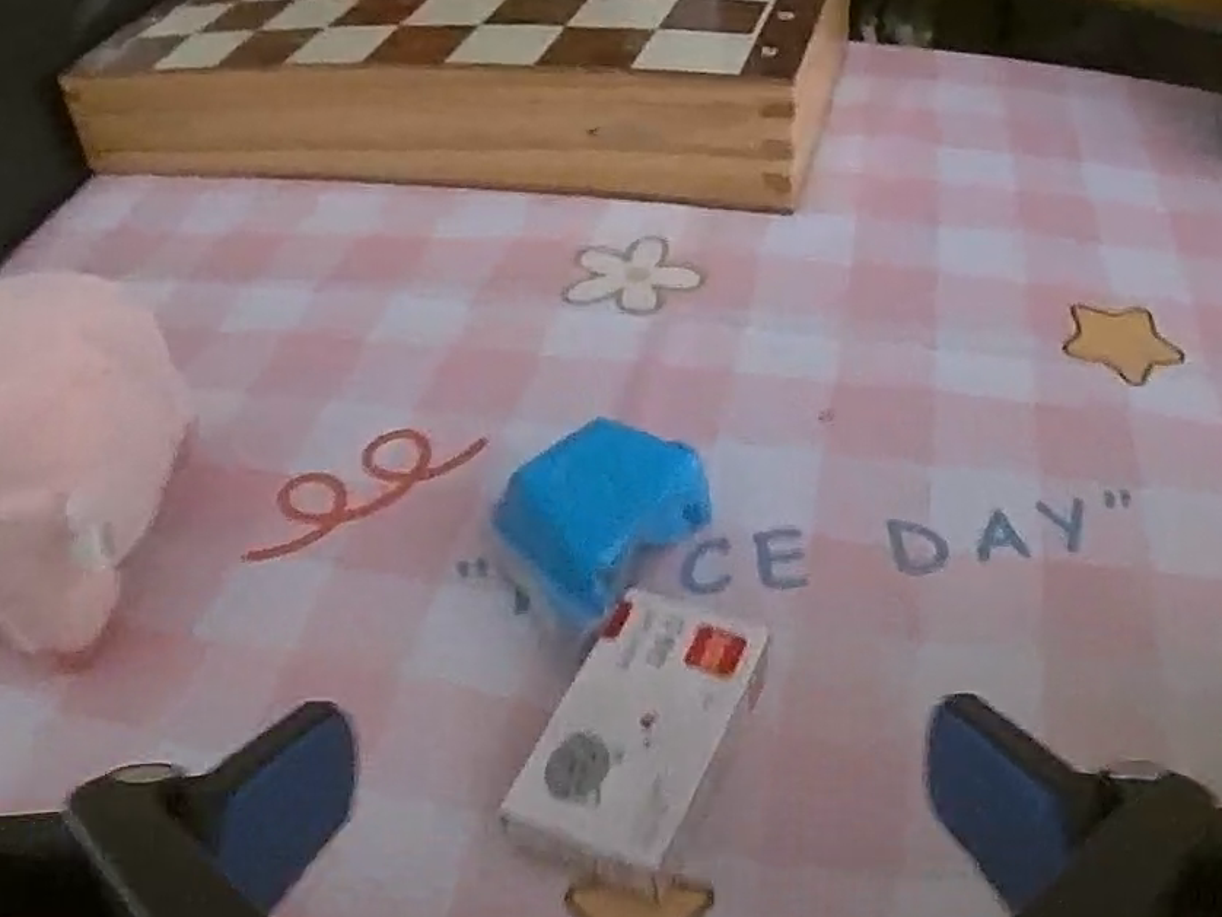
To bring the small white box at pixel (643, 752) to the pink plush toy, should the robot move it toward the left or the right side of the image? left
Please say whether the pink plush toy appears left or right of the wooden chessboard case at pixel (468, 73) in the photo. left
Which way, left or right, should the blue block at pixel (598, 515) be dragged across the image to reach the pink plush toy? left
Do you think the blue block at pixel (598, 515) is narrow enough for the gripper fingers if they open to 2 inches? yep
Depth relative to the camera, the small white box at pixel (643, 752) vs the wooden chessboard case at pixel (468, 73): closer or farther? closer
